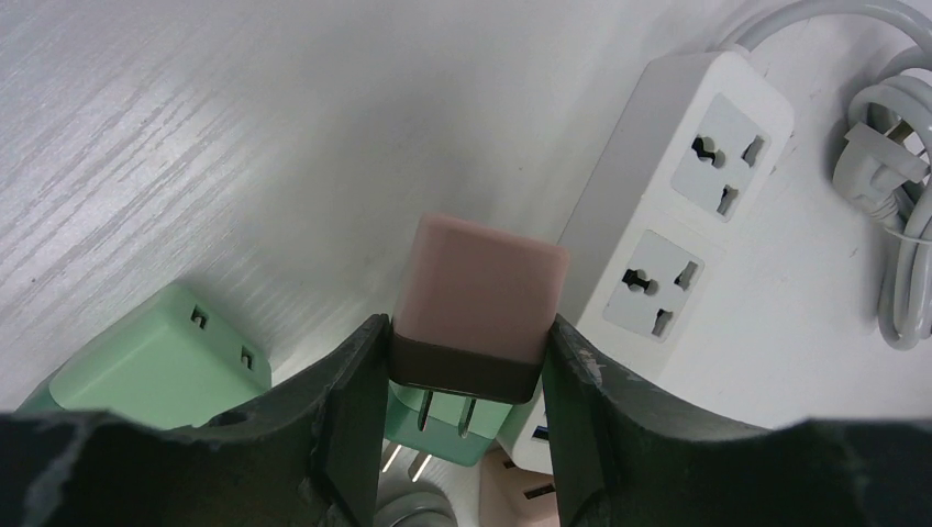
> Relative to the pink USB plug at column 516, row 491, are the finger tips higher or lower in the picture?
Higher.
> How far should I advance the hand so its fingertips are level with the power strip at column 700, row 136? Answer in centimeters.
About 5.2 cm.
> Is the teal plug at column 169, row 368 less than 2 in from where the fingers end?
No.
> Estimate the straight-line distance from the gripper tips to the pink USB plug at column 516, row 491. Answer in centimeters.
About 7.2 cm.
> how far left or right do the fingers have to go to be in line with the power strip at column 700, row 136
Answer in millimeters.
Right by 78 mm.
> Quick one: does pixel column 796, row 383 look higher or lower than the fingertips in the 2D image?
Lower.
